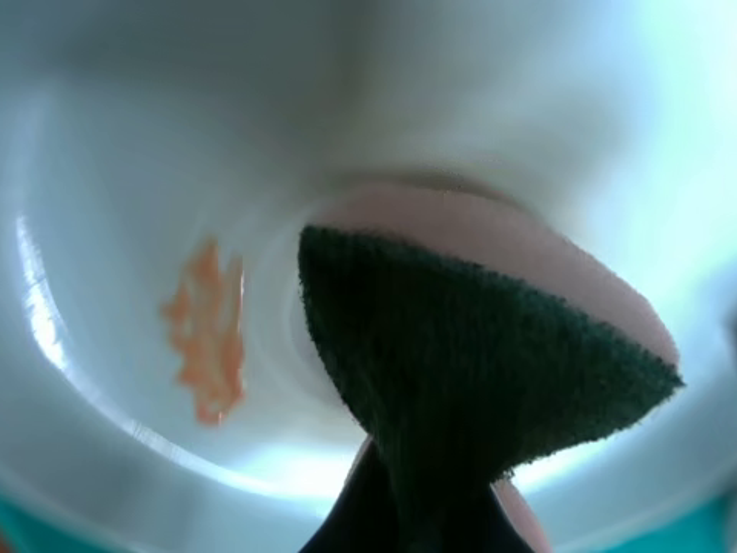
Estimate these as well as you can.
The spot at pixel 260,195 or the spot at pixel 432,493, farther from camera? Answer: the spot at pixel 260,195
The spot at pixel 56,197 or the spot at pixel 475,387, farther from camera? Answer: the spot at pixel 56,197
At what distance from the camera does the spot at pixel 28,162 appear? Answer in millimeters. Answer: 96 mm
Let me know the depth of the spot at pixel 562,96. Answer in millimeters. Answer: 88 mm
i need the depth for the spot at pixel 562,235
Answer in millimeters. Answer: 106 mm
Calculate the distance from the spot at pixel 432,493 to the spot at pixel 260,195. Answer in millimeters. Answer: 63 mm
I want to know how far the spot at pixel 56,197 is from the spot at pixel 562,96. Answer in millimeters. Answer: 97 mm
